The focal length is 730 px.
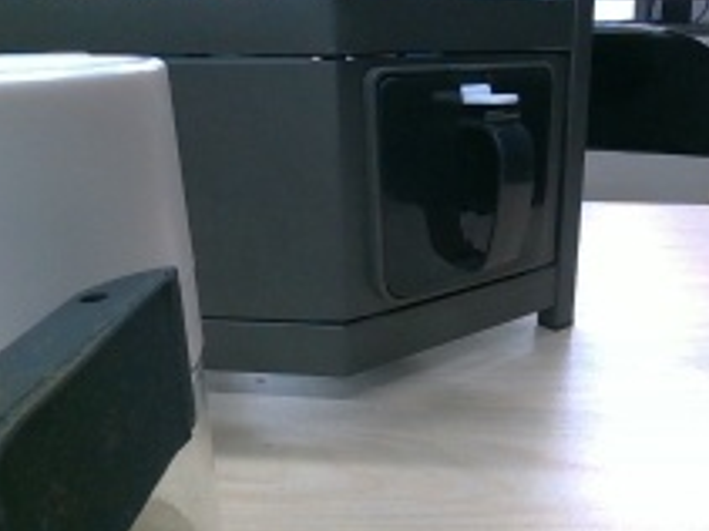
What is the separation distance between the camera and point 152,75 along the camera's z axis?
13.5 centimetres

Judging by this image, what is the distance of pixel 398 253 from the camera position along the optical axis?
0.291m

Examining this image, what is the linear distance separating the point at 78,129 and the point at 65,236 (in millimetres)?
18

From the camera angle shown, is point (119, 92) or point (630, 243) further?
point (630, 243)

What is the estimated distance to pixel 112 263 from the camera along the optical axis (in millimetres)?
132

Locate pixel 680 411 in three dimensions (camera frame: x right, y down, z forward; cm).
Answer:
(13.2, 5.9, 28.1)

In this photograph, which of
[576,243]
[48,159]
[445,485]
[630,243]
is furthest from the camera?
[630,243]

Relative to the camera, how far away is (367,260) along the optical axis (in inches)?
11.22

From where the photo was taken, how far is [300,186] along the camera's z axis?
27.2 cm

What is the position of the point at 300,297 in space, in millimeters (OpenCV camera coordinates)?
(-20, 12, 287)

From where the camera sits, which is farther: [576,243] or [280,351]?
[576,243]

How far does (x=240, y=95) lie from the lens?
26.6cm

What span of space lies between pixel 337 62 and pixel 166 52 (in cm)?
6.1

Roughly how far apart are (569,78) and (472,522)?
203 millimetres

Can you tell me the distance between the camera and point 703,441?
0.849ft

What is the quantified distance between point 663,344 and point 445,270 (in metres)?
0.123

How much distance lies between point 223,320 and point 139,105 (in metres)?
0.172

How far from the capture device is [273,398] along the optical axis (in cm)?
31.2

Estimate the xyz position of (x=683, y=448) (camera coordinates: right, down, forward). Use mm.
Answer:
(121, 67, 255)

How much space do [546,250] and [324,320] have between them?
0.121 meters

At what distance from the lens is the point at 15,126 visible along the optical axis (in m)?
0.118

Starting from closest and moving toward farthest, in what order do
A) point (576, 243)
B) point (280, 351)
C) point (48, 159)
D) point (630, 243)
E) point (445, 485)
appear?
1. point (48, 159)
2. point (445, 485)
3. point (280, 351)
4. point (576, 243)
5. point (630, 243)

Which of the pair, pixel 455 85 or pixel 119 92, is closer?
pixel 119 92
